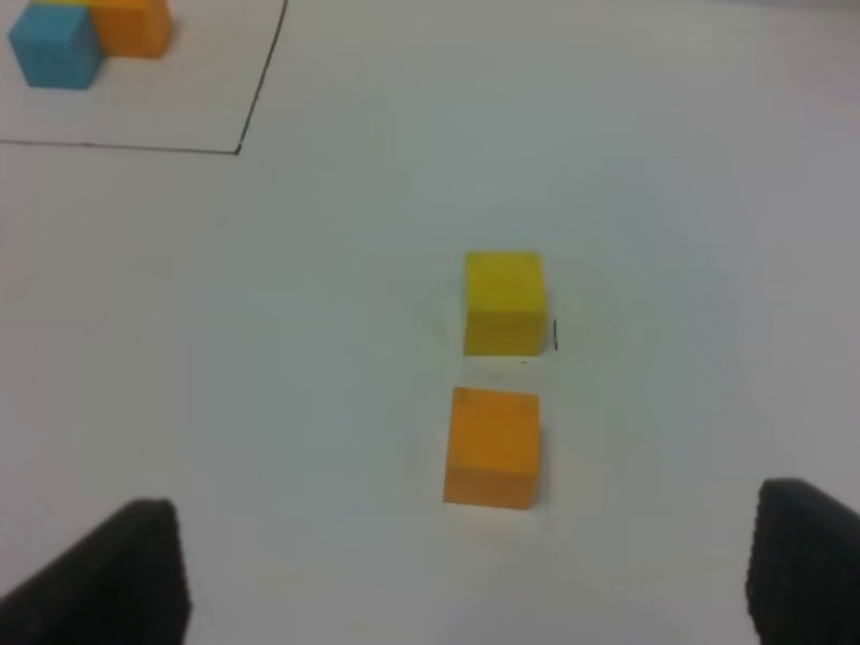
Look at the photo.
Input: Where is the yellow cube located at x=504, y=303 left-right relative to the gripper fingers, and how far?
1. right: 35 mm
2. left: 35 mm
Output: 1
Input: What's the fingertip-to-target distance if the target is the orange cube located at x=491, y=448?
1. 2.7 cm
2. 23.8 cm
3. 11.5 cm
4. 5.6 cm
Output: 2
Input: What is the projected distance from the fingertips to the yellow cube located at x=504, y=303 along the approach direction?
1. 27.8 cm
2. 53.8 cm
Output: 1
